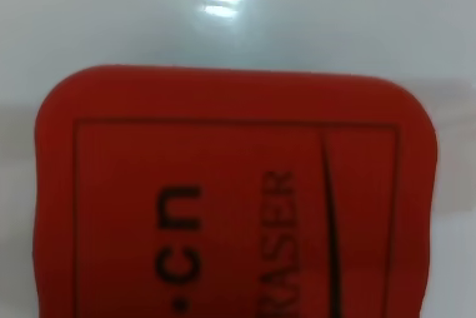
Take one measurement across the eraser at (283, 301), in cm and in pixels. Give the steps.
Real span ≈ 5.6 cm
Opposite edges: (39, 298), (422, 303)
Span in pixels = √((422 − 39)² + (303 − 298)²) = 383 px
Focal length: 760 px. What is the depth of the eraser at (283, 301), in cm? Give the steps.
Depth = focal length × real span ÷ span in pixels = 760 × 5.6 ÷ 383 = 11.1 cm
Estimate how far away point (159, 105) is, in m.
0.11
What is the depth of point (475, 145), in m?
0.16
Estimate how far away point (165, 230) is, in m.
0.11
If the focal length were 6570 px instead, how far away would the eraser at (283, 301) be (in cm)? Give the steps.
Depth = focal length × real span ÷ span in pixels = 6570 × 5.6 ÷ 383 = 96.1 cm
